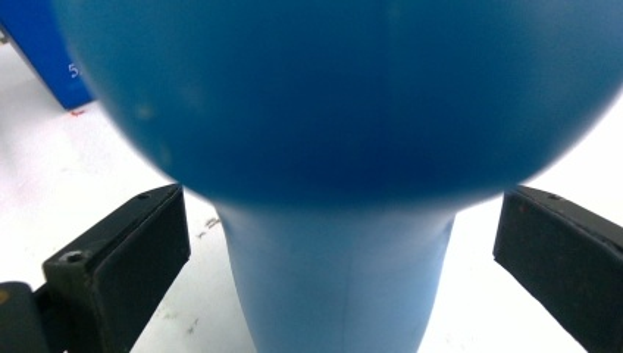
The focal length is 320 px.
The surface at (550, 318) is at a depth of 14.3 cm.
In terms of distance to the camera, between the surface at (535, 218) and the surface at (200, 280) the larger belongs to the surface at (200, 280).
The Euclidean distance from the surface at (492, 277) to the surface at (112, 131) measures 28.1 cm.
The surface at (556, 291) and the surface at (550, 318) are 9.3 cm apart.
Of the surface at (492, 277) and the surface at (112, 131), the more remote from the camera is the surface at (112, 131).
